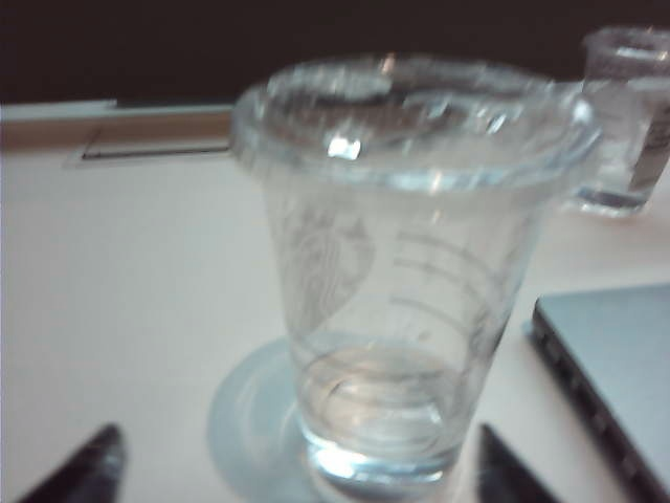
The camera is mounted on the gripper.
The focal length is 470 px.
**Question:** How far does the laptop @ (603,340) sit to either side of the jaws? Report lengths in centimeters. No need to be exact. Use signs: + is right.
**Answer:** +14

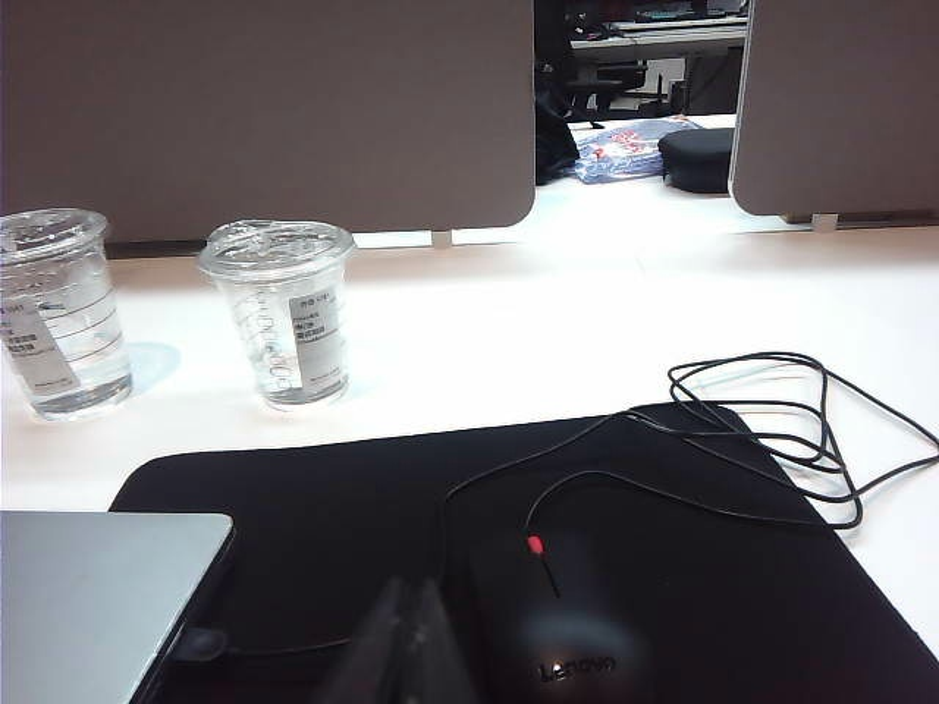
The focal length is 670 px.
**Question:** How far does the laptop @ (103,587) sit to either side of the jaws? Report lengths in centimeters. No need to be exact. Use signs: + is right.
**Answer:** -15

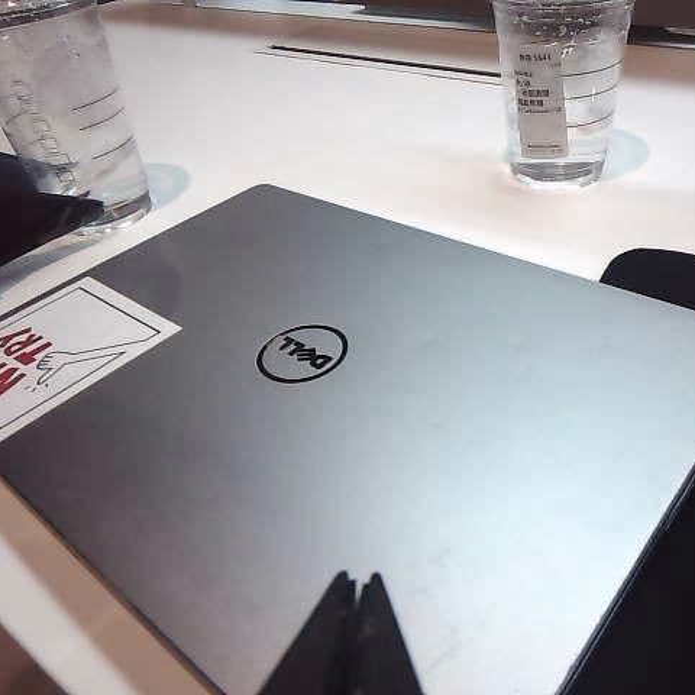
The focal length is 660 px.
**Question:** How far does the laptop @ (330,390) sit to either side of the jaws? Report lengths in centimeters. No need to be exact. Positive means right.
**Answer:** -3

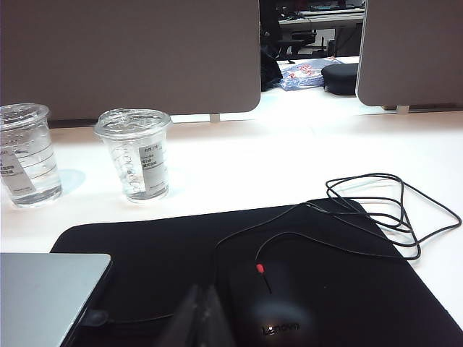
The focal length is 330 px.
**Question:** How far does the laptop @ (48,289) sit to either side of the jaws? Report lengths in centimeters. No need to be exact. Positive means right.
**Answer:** -15

